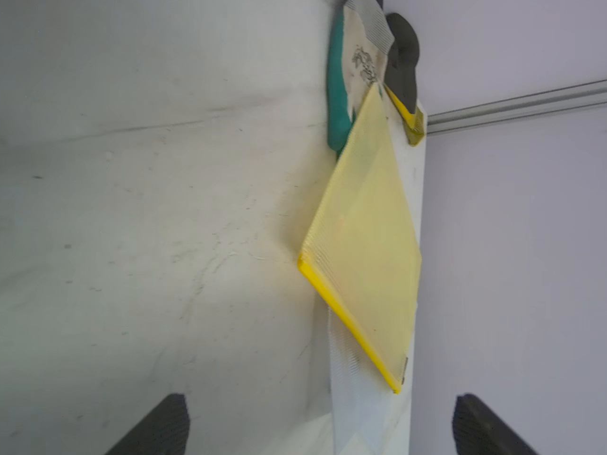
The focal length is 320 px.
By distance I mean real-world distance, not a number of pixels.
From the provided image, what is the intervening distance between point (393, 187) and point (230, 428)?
0.35 meters

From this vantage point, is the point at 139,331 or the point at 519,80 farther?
the point at 519,80

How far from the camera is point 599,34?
41.8cm

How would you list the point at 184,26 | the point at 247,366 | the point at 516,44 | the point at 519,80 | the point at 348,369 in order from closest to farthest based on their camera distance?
1. the point at 184,26
2. the point at 247,366
3. the point at 348,369
4. the point at 516,44
5. the point at 519,80

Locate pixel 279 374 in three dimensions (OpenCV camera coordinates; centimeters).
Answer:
(-2.0, 12.4, 28.6)

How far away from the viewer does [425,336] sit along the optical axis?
2.093 feet

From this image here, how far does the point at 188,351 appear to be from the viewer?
0.712 feet

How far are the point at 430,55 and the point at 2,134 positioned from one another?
0.54 metres

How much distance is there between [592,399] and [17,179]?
71.2 centimetres

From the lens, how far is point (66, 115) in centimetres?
16.9

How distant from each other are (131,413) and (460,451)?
18.0 cm

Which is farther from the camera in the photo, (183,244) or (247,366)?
(247,366)

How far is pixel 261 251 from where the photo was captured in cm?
27.0

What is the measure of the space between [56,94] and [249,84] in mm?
133

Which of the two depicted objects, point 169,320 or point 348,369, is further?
point 348,369

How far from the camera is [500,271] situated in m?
0.57

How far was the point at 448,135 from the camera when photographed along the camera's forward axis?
2.244 ft

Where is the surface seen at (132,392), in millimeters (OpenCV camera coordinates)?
(-97, 89, 189)

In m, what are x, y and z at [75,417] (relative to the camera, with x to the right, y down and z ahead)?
(-0.114, 0.090, 0.168)

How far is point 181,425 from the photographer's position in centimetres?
9.4

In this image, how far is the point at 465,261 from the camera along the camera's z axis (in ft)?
2.02

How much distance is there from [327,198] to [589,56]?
49.7 cm

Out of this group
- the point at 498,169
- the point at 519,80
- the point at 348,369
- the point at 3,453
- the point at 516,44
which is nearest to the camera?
the point at 3,453
